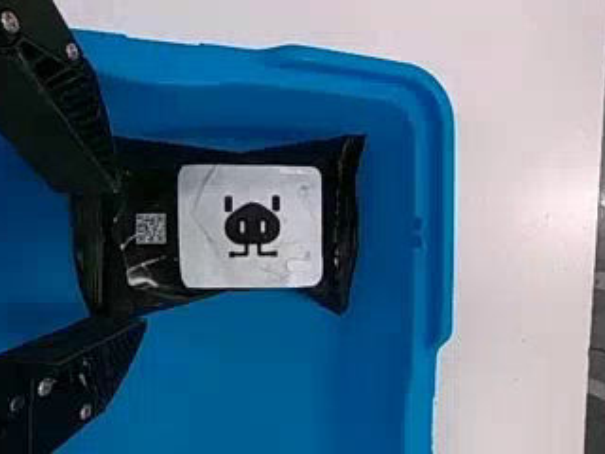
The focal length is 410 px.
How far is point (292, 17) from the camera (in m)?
0.233
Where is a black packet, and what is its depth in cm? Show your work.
Location: (127, 241)
Opposite edges: (72, 226), (356, 224)
Size in the image = sqrt((356 - 72)^2 + (226 - 224)^2) = 284 px
Real size: about 13.7 cm
Depth = focal length * real size / size in the image = 410 * 13.7 / 284 = 19.8 cm
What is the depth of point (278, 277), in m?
0.190
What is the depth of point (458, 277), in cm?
27.2
